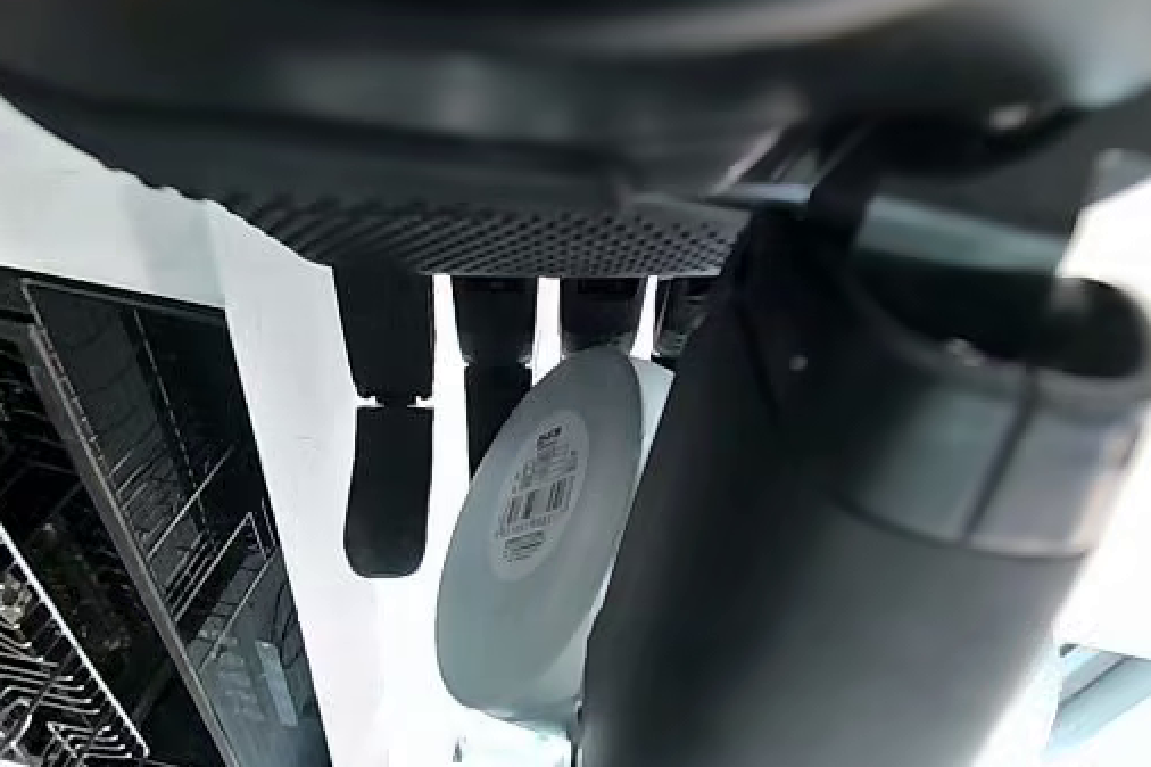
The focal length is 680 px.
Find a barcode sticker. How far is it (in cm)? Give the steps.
Pixel: (544, 483)
Edge pixels: (516, 576), (564, 412)
Size in pixels = √((564 - 516)² + (576 - 412)²) = 171 px
True size ≈ 2.9 cm
Distance from the camera = focal length · true size / size in pixels = 680 · 2.9 / 171 = 11.5 cm
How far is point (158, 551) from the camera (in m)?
0.396
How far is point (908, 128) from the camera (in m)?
0.044
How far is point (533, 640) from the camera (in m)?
0.101
